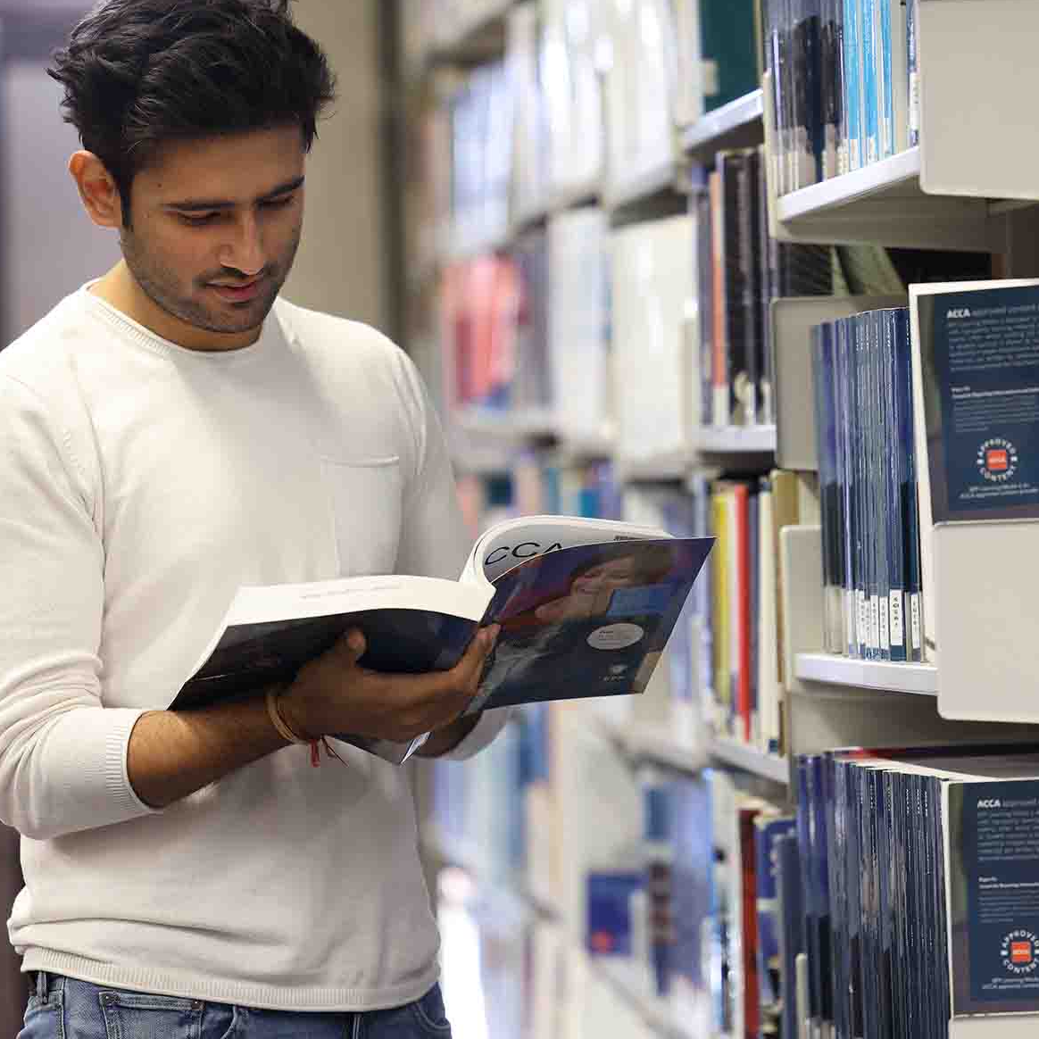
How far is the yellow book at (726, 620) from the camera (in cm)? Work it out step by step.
Opposite edges: (730, 483), (729, 728)
Real size ~ 24.1 cm
Apparent size = sqrt((730 - 729)**2 + (728 - 483)**2) = 245 px
Focal length ~ 4650 px
Depth = focal length * real size / apparent size = 4650 * 24.1 / 245 = 457.4 cm
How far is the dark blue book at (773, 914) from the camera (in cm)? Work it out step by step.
Opposite edges: (776, 817), (778, 1038)
Real size ~ 20.6 cm
Apparent size = sqrt((778 - 776)**2 + (1038 - 817)**2) = 221 px
Depth = focal length * real size / apparent size = 4650 * 20.6 / 221 = 433.4 cm
